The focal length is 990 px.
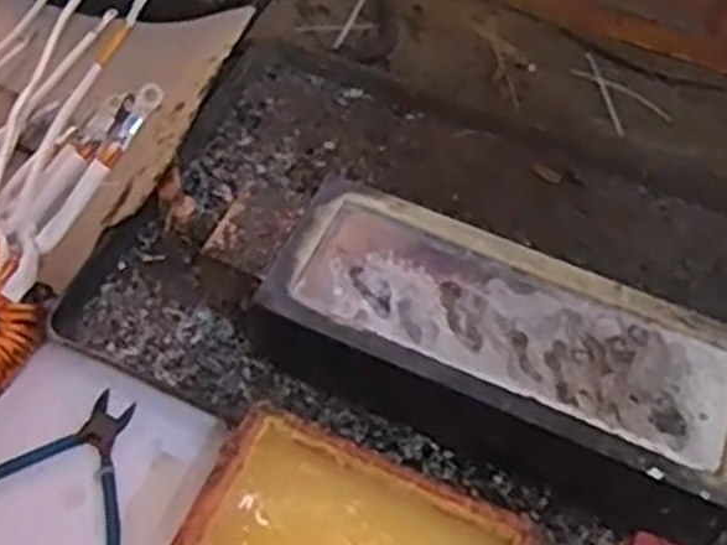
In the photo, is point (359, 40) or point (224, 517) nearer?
point (224, 517)

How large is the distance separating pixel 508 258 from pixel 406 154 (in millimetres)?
199

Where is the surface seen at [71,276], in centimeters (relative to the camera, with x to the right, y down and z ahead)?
(-23.7, 0.3, 78.3)

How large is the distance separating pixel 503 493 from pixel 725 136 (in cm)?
48.7

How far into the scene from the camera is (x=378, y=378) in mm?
737

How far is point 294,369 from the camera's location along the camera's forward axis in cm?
75.0

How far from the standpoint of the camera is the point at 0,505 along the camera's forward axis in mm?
659

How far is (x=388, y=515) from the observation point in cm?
64.6

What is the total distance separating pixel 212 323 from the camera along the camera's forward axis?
0.77 m

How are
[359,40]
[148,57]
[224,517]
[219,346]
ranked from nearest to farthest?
[224,517], [219,346], [148,57], [359,40]

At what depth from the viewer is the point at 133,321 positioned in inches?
29.79

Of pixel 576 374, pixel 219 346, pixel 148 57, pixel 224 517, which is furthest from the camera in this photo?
pixel 148 57

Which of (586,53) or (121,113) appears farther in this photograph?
(586,53)

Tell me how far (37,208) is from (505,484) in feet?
1.30

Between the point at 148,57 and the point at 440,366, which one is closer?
the point at 440,366

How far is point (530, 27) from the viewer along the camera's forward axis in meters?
1.05

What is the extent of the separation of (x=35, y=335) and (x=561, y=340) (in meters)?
0.38

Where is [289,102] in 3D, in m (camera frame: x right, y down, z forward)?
(-0.071, -0.162, 0.926)

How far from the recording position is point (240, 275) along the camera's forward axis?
2.369ft

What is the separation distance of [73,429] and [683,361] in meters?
0.42

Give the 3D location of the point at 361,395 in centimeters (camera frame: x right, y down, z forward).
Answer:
(-0.3, 9.0, 74.2)

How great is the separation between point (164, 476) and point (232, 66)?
16.48 inches

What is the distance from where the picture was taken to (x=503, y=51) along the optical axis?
3.363 ft
